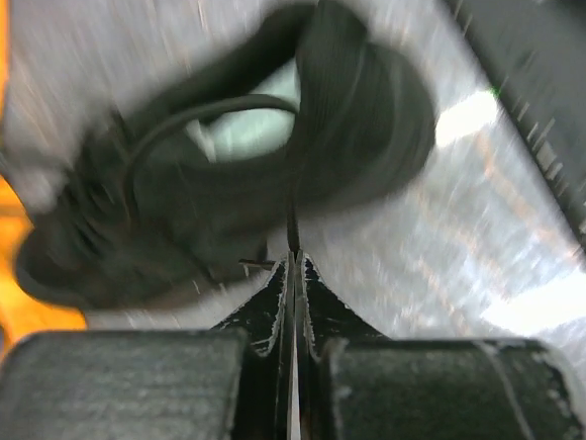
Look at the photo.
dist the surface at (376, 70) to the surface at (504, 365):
15 centimetres.
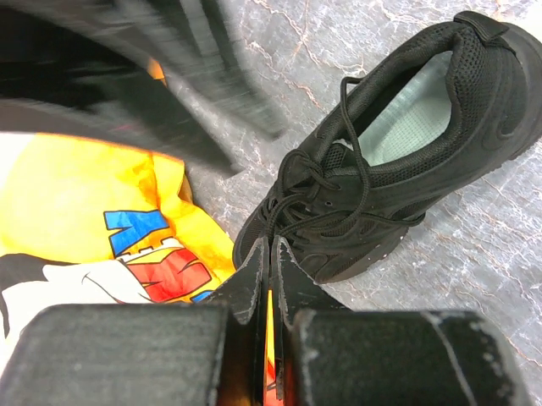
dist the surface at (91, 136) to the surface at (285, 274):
10 centimetres.
